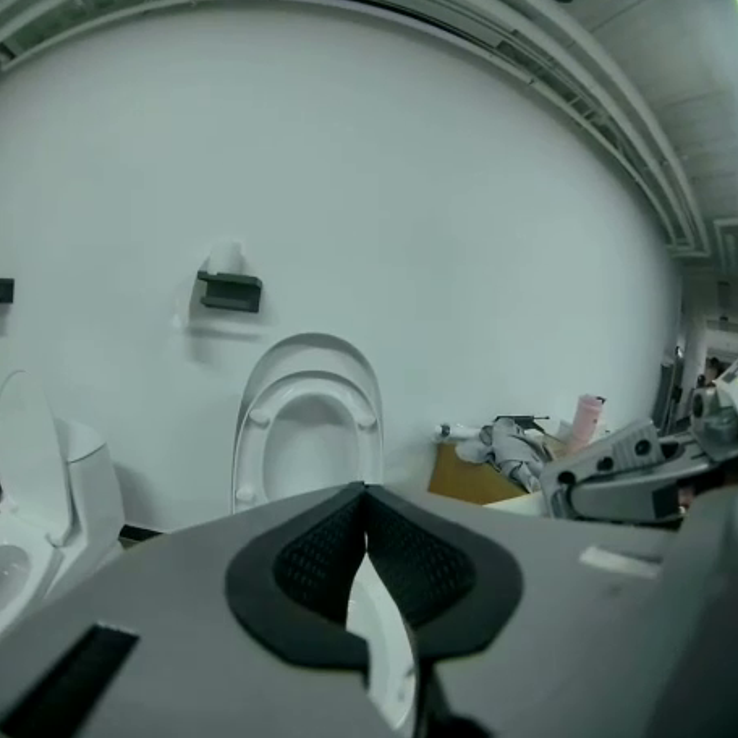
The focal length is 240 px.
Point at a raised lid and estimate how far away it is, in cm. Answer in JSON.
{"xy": [309, 411], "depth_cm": 60.6}
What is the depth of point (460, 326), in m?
0.89
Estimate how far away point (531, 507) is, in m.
0.15
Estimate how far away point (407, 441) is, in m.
0.92
